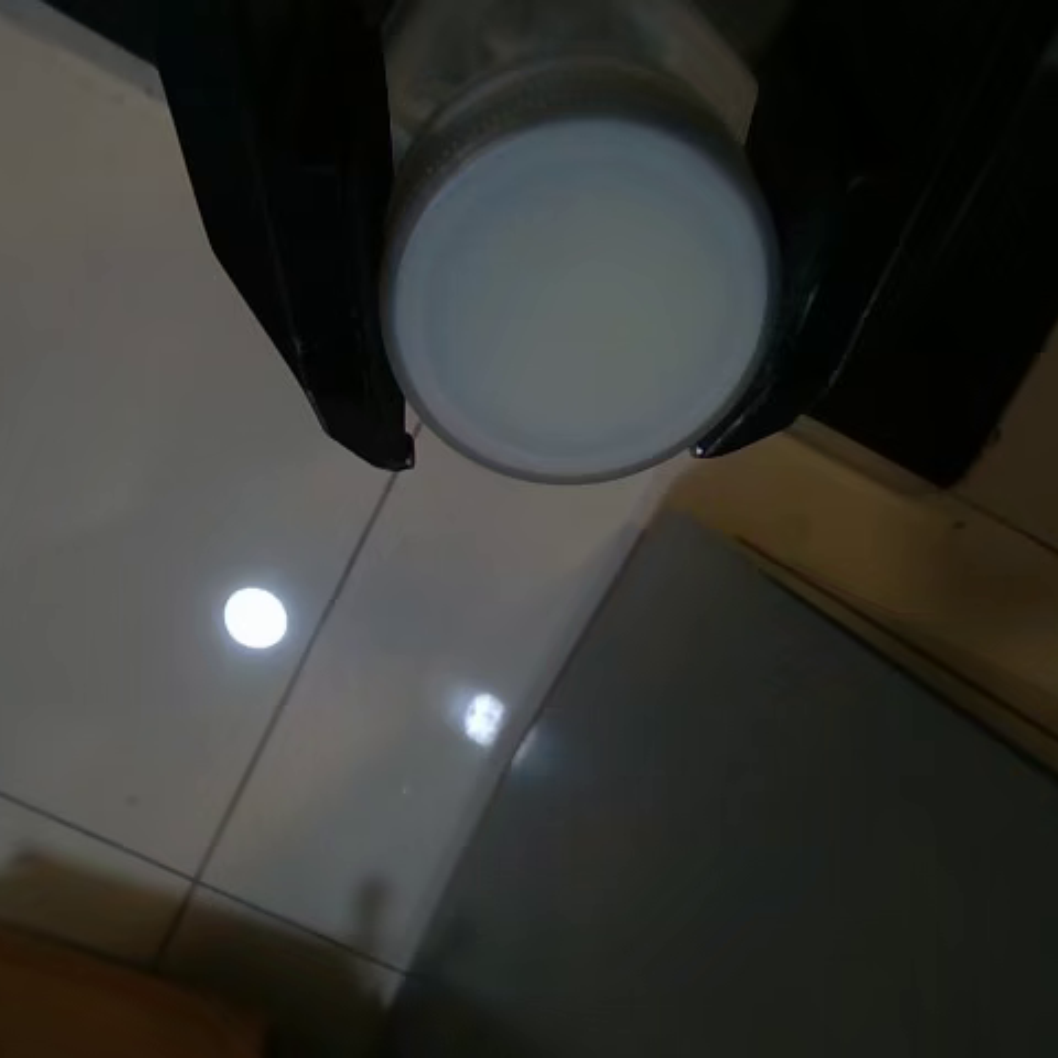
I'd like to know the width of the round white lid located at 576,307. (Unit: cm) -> Approximately 3.3 cm.
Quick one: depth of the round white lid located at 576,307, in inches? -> Approximately 3.0 in.
